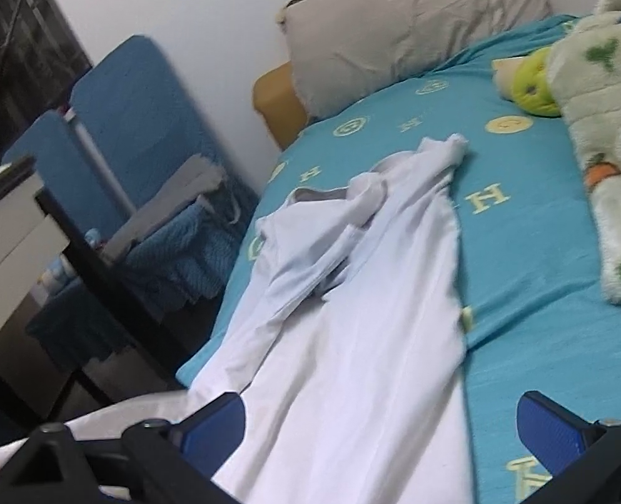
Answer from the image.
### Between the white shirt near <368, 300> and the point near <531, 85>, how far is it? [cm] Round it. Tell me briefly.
It comes to 43 cm.

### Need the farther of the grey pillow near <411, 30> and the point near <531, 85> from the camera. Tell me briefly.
The grey pillow is further away.

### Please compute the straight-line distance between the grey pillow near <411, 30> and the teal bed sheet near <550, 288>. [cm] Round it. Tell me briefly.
~89 cm

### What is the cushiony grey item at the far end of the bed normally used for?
It is a pillow, normally used to support the head while resting or sleeping.

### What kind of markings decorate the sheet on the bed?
It has yellow letter H shapes and round smiley faces on it.

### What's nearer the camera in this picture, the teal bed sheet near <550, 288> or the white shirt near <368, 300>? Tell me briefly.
The teal bed sheet is closer to the camera.

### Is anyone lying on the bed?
No, there is nobody lying on the bed.

